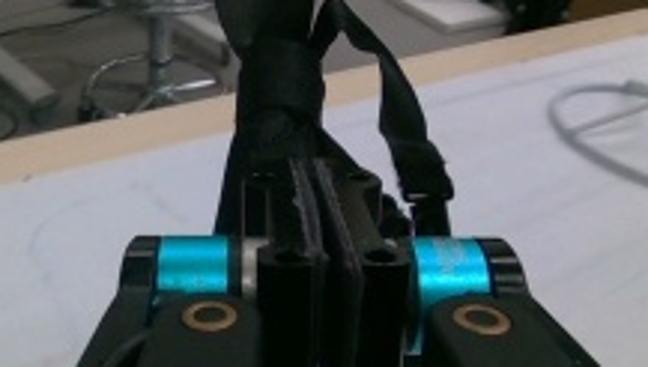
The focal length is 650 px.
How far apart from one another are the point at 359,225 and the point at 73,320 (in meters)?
0.222

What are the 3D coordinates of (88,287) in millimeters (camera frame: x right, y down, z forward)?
(-109, 48, 289)

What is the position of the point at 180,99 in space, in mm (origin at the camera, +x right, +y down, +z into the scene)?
(-332, -192, 1466)

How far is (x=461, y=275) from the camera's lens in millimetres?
86

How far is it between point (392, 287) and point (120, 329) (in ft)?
0.109

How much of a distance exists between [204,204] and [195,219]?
1.3cm

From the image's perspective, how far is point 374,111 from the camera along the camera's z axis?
17.99 inches

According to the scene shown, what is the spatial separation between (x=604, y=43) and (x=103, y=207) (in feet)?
1.571

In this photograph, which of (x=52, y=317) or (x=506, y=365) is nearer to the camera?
(x=506, y=365)

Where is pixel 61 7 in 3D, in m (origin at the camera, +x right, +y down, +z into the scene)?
(-0.873, -0.586, 2.060)

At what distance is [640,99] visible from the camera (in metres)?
0.526

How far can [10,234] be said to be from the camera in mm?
309

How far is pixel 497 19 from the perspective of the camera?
2333 millimetres

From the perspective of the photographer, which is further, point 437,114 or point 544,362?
point 437,114

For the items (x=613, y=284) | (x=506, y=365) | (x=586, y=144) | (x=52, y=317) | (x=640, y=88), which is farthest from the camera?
(x=640, y=88)

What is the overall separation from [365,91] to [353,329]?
444mm

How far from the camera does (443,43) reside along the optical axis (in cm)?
217.6

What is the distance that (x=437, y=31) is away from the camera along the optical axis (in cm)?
224.1

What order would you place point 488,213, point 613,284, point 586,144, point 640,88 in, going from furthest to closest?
1. point 640,88
2. point 586,144
3. point 488,213
4. point 613,284

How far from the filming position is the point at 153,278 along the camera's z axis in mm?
84

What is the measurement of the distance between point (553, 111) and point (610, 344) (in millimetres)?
217

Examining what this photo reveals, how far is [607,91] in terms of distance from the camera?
1.741ft

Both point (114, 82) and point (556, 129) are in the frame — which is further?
point (114, 82)
